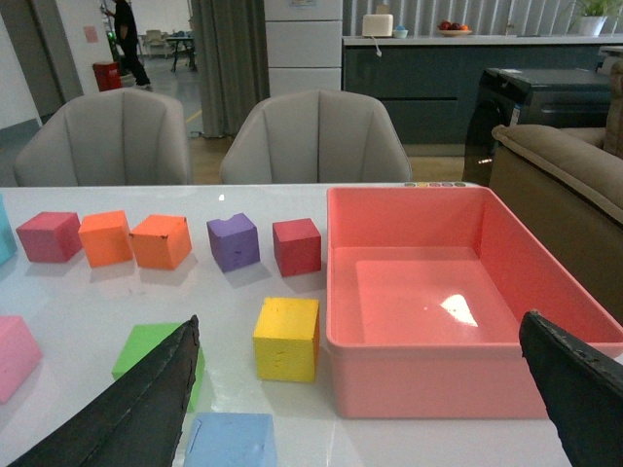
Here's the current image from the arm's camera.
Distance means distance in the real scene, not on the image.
the point at x=426, y=383 to the point at x=571, y=379 straight line: 27.2 centimetres.
the point at x=259, y=182 → the point at x=292, y=215 length: 30.4 centimetres.
range the point at x=64, y=394 to the point at x=445, y=277: 48.7 centimetres.
extra camera distance the point at x=607, y=201 compared to the point at x=571, y=379: 94.9 centimetres.
front-most of the point at x=426, y=383, the point at x=292, y=215: The point at x=426, y=383.
the point at x=64, y=394 depth value: 39.9 centimetres.
the point at x=259, y=182 z distance from camera: 101.5 centimetres.
